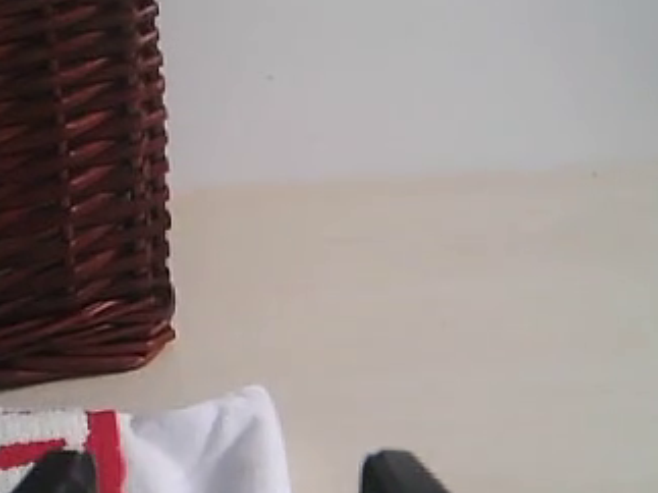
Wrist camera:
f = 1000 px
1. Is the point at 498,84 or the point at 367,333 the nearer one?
The point at 367,333.
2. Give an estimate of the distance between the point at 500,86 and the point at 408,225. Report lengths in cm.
12.6 centimetres.
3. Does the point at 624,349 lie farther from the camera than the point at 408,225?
No.
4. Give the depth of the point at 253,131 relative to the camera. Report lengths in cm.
70.1 centimetres.
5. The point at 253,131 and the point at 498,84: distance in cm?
17.1 centimetres.
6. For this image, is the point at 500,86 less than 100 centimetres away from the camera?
Yes.
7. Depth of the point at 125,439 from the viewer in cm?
39.4 centimetres.
